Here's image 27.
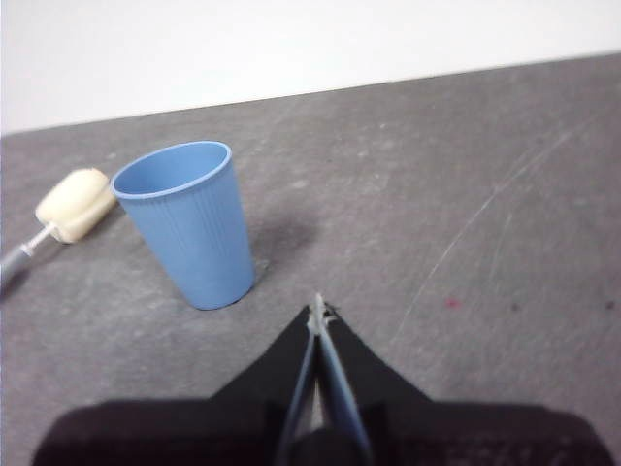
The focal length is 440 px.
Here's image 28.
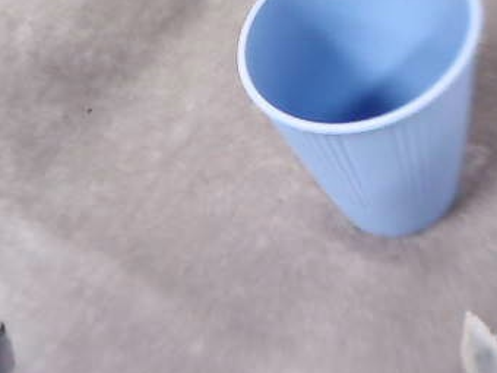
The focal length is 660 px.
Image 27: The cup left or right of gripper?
left
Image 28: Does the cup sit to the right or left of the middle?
right
